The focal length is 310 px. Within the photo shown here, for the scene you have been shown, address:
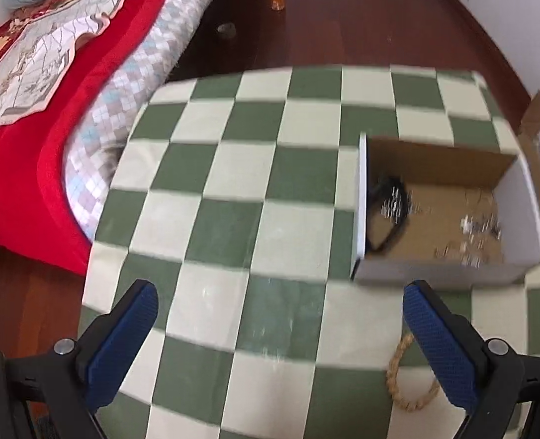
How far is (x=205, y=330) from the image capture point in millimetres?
279

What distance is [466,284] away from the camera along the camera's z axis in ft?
0.821

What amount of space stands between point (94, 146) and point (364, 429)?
1.633ft

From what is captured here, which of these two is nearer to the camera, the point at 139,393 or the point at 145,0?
the point at 139,393

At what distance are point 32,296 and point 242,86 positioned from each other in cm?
99.9

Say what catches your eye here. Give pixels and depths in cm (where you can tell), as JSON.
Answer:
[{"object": "red cover", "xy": [43, 139], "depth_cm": 37.0}, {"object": "wooden bead bracelet", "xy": [408, 379]}, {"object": "shallow cardboard box", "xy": [441, 274], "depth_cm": 23.1}, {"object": "black watch", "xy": [386, 215], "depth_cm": 30.1}, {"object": "green-and-cream checkered table", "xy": [227, 254], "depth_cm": 31.1}]

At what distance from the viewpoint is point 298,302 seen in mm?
280

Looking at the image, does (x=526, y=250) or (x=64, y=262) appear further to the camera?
(x=64, y=262)

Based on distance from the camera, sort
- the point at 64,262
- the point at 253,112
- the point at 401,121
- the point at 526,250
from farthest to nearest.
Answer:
1. the point at 64,262
2. the point at 253,112
3. the point at 401,121
4. the point at 526,250

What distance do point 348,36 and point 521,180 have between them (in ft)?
3.967

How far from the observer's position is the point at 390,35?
1.126m

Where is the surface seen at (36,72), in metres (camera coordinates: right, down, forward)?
(-0.604, -0.355, 0.540)

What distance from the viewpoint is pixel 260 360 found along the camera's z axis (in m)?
0.261

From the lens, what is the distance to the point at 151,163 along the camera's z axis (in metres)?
0.381

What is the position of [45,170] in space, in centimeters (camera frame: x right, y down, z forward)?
(-33.4, -6.4, 35.8)

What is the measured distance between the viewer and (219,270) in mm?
305

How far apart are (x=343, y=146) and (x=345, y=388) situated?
264mm

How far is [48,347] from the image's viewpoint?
2.372 feet
